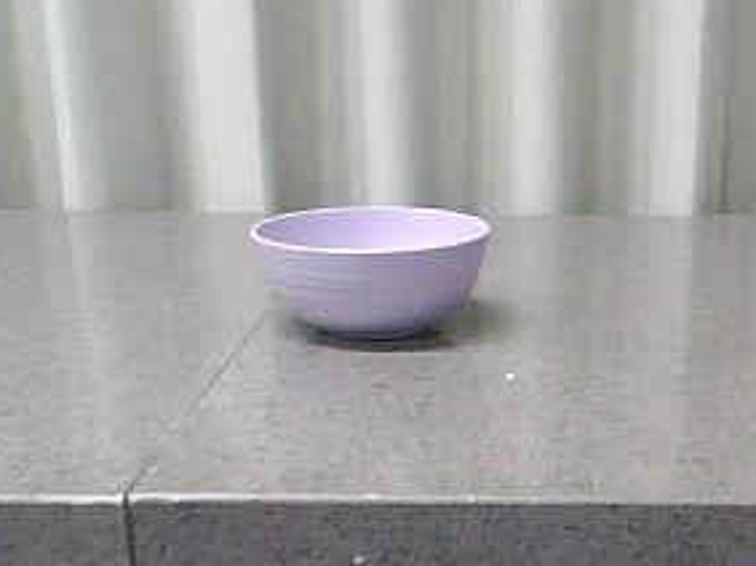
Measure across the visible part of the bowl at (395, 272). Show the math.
True size: about 11.1 cm
Edge pixels: (268, 272), (476, 272)
Size in the image = 476 - 268 = 208 px
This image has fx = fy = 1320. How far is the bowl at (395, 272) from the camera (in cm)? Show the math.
Depth = focal length * true size / size in the image = 1320 * 11.1 / 208 = 70.4 cm
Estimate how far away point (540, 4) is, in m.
1.051
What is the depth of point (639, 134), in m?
1.118
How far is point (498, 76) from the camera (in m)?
1.097
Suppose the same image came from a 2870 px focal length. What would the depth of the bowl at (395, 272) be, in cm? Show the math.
Depth = focal length * true size / size in the image = 2870 * 11.1 / 208 = 153.2 cm
